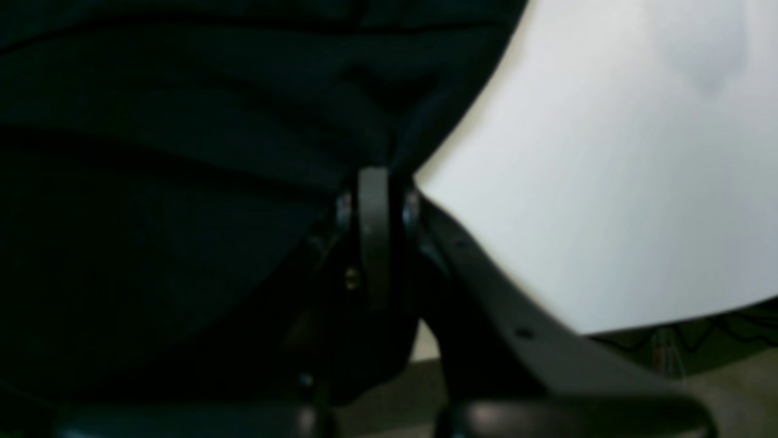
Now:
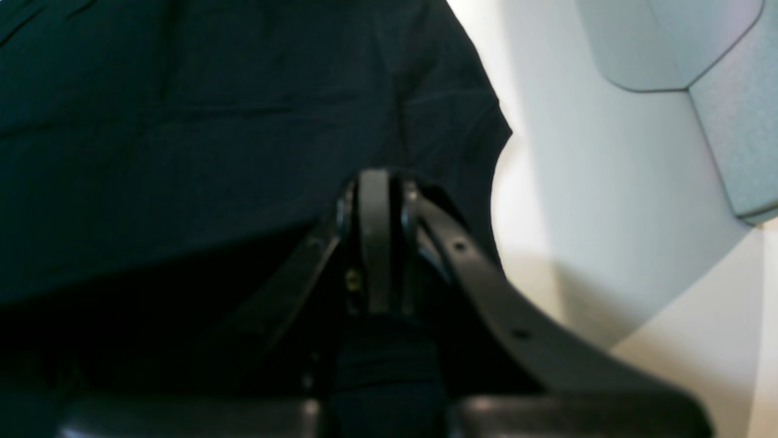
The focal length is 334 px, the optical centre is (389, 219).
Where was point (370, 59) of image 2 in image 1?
out of view
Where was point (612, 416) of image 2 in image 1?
on the gripper
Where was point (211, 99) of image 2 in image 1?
out of view
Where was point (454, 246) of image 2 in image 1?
on the gripper
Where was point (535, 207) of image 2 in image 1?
out of view
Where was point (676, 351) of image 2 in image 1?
out of view
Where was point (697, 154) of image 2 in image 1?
out of view
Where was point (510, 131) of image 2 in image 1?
out of view
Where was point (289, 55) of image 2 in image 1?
out of view
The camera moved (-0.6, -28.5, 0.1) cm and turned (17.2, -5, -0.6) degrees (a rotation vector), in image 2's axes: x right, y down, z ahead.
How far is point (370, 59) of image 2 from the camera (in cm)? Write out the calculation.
Match in image 1: out of view, so can't triangulate
Depth ≈ 25.1 cm
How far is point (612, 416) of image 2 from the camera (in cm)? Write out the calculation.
Match in image 1: it moves with the camera, so can't triangulate
Depth ≈ 3.6 cm
